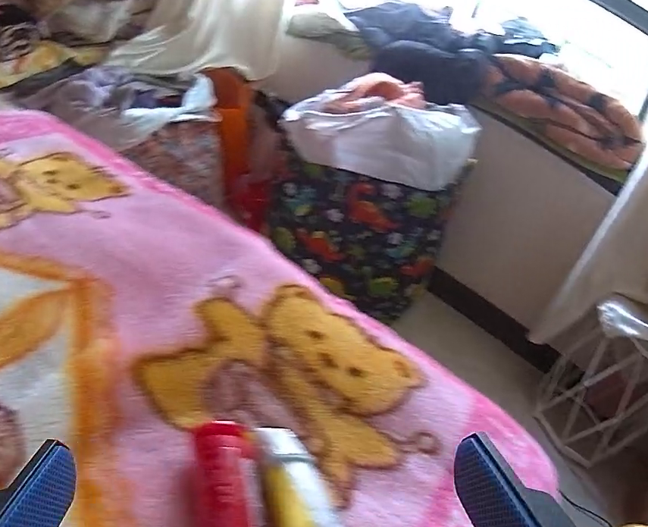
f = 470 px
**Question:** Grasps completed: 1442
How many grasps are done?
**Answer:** 1442 grasps have been completed.

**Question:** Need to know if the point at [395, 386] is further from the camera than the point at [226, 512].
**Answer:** yes

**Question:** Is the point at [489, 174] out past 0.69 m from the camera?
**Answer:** yes

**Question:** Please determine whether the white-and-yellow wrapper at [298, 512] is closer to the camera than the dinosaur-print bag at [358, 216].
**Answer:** yes

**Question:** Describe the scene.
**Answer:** A pink blanket with yellow cartoon animals fills the foreground, with a red item and a white-and-yellow item lying on it between two gripper fingers. Behind it are a dark patterned bag and piles of fabric and clothes. More fabric lies along the ledge by a bright window.

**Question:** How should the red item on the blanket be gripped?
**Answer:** Gently, from its sides.

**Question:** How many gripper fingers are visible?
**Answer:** Two gripper fingers are visible.

